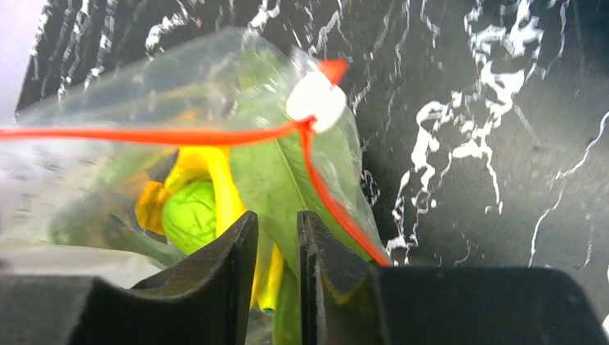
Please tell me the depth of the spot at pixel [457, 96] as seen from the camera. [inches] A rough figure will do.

10 in.

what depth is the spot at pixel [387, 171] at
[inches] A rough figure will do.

11 in.

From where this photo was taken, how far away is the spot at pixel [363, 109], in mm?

289 mm.

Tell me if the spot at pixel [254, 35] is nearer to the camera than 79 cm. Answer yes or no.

Yes.

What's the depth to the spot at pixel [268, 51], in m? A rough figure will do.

0.33 m.

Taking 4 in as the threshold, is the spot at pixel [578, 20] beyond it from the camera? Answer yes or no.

Yes.

